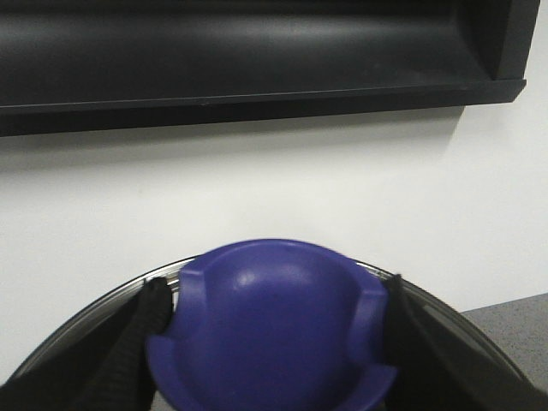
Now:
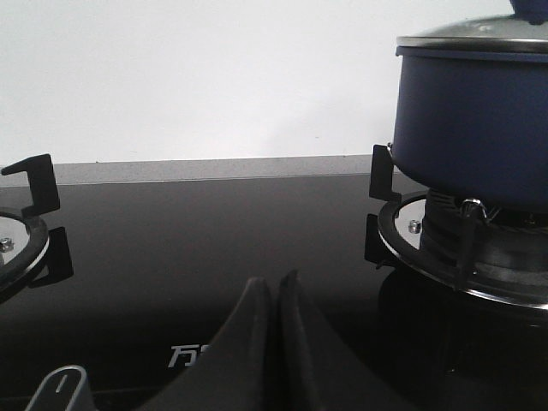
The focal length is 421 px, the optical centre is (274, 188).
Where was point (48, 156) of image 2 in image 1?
out of view
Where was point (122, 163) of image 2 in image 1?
out of view
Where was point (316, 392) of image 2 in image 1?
on the gripper
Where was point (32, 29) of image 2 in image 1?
out of view
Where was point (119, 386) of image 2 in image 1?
out of view
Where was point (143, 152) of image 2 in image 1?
out of view
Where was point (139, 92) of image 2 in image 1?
out of view
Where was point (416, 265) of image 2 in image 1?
out of view
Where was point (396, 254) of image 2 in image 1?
out of view
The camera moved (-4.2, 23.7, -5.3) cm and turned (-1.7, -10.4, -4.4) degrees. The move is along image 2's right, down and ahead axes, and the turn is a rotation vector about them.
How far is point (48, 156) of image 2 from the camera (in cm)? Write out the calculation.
Same point in image 1: out of view, so can't triangulate
Depth by eye ≈ 33.9 cm
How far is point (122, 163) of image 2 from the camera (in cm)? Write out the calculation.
Same point in image 1: out of view, so can't triangulate
Depth by eye ≈ 53.8 cm
